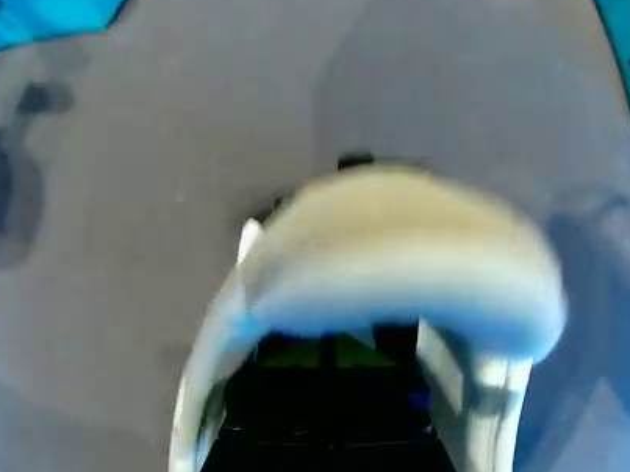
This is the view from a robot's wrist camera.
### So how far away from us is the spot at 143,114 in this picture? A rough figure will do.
Approx. 0.15 meters

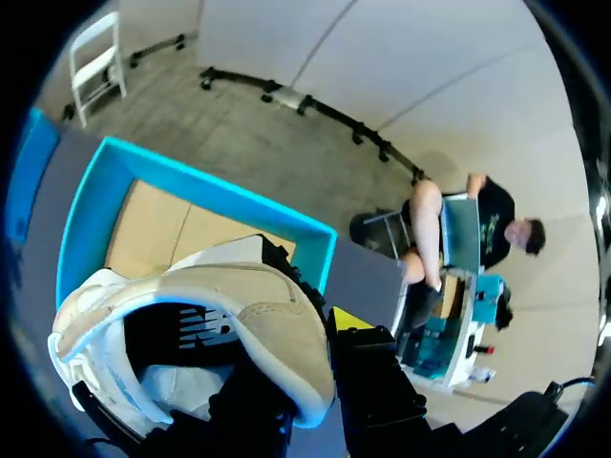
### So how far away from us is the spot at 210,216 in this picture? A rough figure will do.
Approx. 0.32 meters

